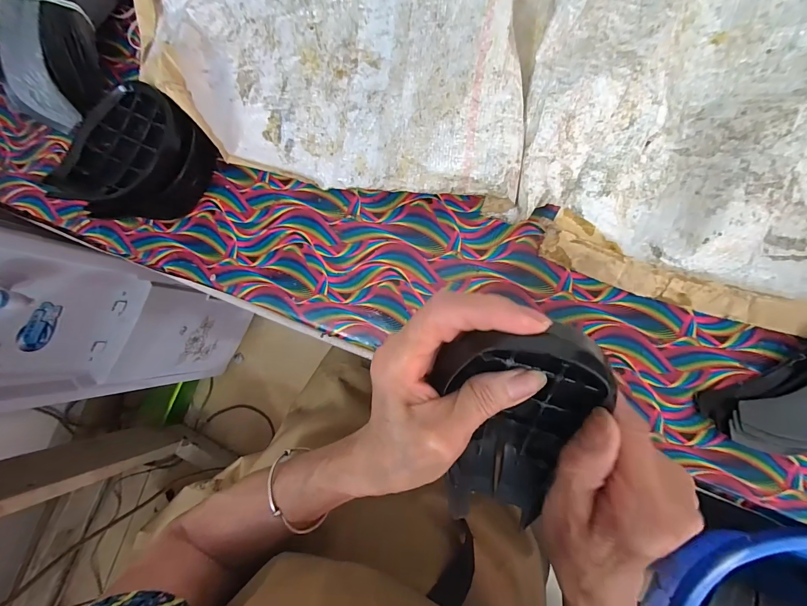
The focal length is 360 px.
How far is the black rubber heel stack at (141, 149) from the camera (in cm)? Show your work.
Edge pixels: (169, 97), (91, 216)
Physical size ≈ 13.3 cm
Size in pixels = √((169 − 91)² + (216 − 97)²) = 142 px
Depth = focal length × physical size / size in pixels = 360 × 13.3 / 142 = 33.7 cm
